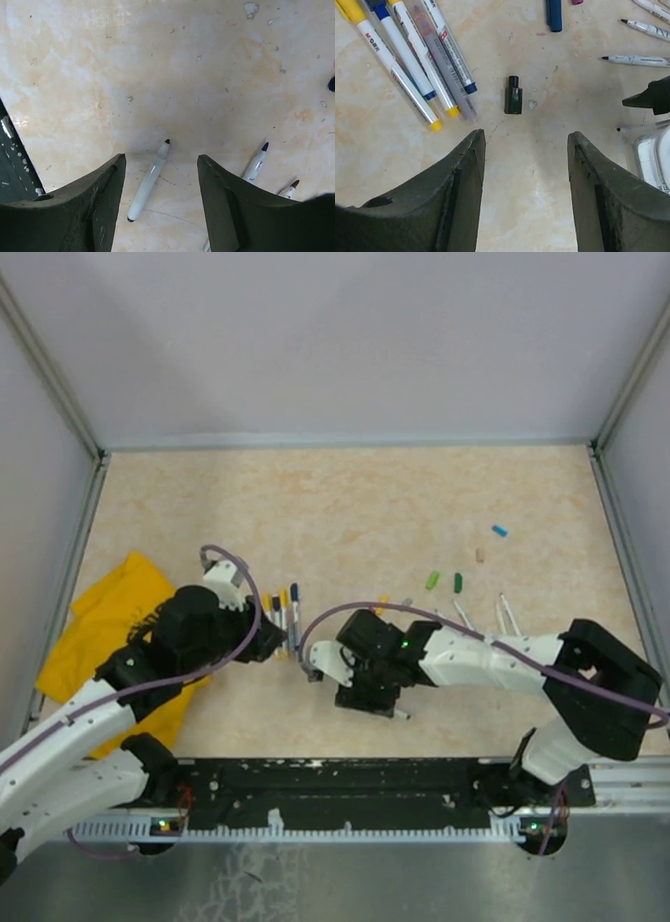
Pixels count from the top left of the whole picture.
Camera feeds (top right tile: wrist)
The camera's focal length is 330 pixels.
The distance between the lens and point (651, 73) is 34.9 cm.
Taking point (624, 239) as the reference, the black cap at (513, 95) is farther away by 21.8 cm.
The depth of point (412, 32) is 25.7 cm.
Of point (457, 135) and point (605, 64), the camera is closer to point (457, 135).
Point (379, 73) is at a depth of 26.0 cm.
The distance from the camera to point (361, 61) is 25.6 cm.
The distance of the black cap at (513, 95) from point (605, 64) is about 11.3 cm.
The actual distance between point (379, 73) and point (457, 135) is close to 7.9 cm.
